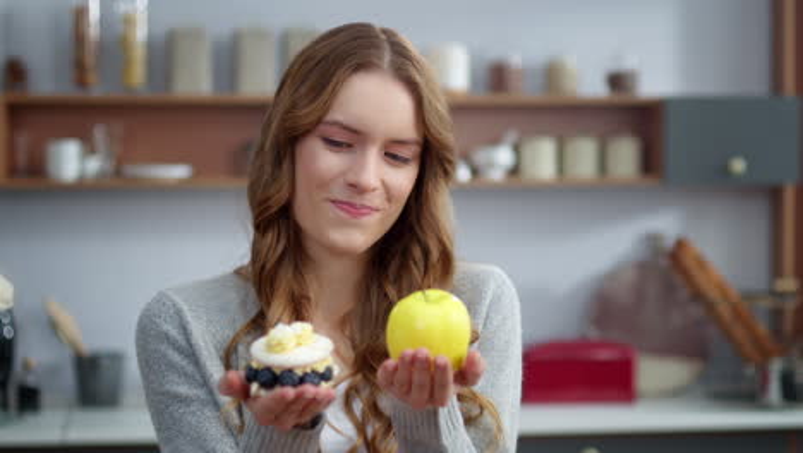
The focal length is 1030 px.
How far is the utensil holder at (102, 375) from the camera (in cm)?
306.2
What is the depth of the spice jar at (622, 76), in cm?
328.1
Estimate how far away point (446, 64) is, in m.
3.199
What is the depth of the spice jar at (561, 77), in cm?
330.5
